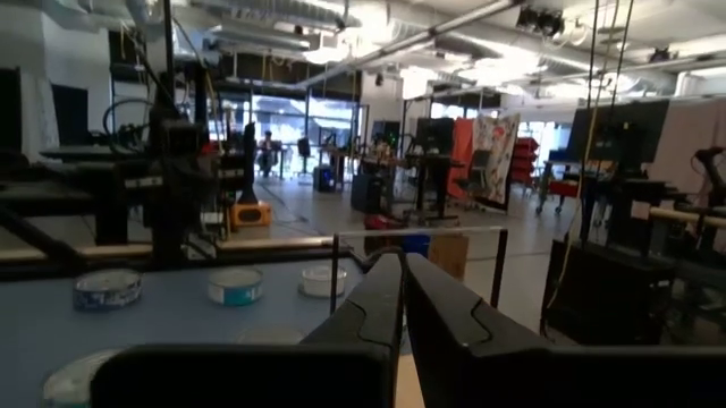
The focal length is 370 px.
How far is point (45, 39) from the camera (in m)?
4.226
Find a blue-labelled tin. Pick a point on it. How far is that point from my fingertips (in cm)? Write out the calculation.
Where the fingertips would meet: at (401, 272), depth: about 10.9 cm
Blue-labelled tin: at (235, 282), depth: about 57.3 cm
Forward = object depth - fingertip depth = 57.3 - 10.9 = 46.4 cm
Right of the fingertips: about -21.4 cm
Down from the fingertips: about 9.6 cm
Total distance = sqrt(forward^2 + right^2 + down^2) = sqrt(46.4^2 + (-21.4)^2 + 9.6^2) = 52.0 cm
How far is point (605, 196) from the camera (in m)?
2.697
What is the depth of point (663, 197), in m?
2.469
